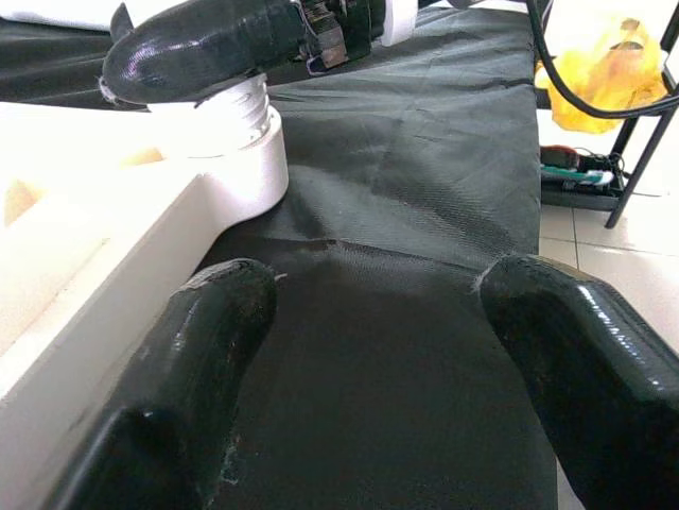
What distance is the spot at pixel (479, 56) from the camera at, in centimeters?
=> Maybe 30.4 centimeters.
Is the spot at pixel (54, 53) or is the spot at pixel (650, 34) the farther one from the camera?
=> I think the spot at pixel (650, 34).
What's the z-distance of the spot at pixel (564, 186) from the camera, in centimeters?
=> Looks like 85.2 centimeters.
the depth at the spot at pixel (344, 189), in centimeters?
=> Looks like 21.2 centimeters.
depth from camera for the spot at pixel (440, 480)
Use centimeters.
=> Depth: 11.8 centimeters.
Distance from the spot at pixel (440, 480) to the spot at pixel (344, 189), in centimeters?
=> About 13.6 centimeters, straight-line.
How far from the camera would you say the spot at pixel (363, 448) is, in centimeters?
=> Estimated at 12.5 centimeters.
